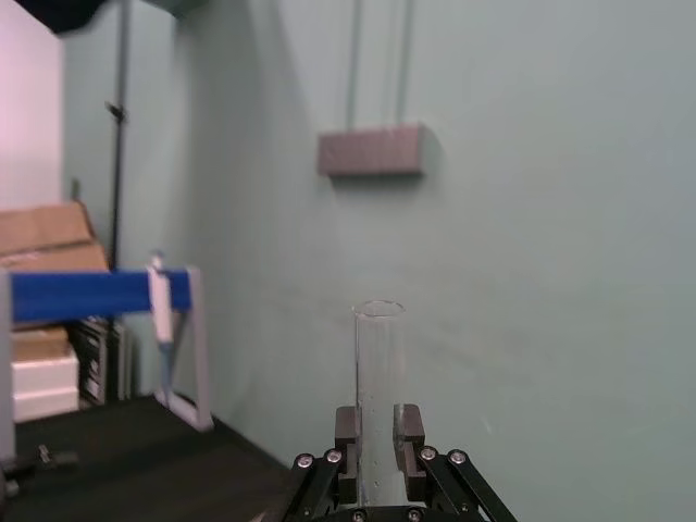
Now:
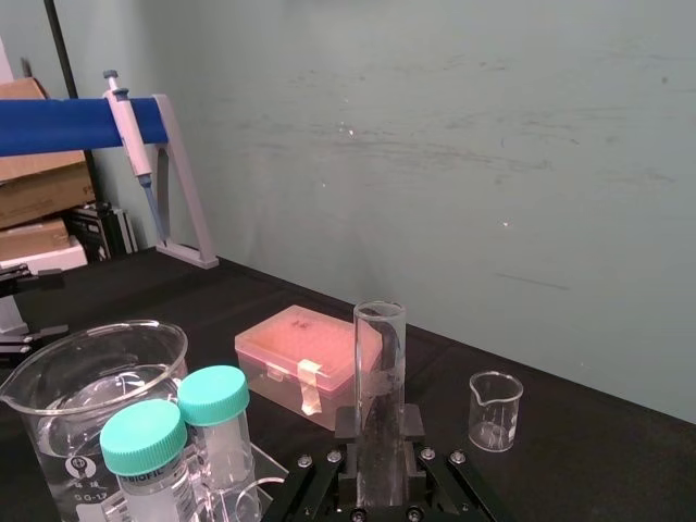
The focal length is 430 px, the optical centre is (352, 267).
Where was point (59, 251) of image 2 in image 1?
[53, 362]
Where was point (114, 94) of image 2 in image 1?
[157, 272]
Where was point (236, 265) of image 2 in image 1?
[230, 431]
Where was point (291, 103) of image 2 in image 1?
[305, 274]
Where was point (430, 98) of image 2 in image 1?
[427, 299]
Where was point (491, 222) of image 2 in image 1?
[473, 420]
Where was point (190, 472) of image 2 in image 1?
out of view
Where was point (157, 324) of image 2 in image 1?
out of view
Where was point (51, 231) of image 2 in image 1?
[52, 340]
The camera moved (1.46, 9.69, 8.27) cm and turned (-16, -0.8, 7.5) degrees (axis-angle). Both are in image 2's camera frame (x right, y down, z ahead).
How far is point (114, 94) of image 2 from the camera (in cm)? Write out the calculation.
Match in image 1: (157, 272)
Lens distortion: small
With the camera's turn undone = (157, 272) rotated by (16, 0.8, -7.5) degrees = (153, 176)
Parallax in y = 176 - 94 = 82 px
Pixels from centre = 176 - 267 = -91 px
Depth = (focal length * move down - pixels from centre * move ahead) / parallax = (430 * 9.69 - (-91) * 8.27) / 82 = (4166.7 - (-752.57)) / 82 = 4919.27 / 82 = 60.0 cm
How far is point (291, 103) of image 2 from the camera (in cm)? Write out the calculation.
Match in image 1: (305, 274)
Lens distortion: small
With the camera's turn undone = (305, 274) rotated by (16, 0.8, -7.5) degrees = (303, 158)
Parallax in y = 158 - 103 = 55 px
Pixels from centre = 158 - 267 = -109 px
Depth = (focal length * move down - pixels from centre * move ahead) / parallax = (430 * 9.69 - (-109) * 8.27) / 55 = (4166.7 - (-901.43)) / 55 = 5068.13 / 55 = 92.1 cm
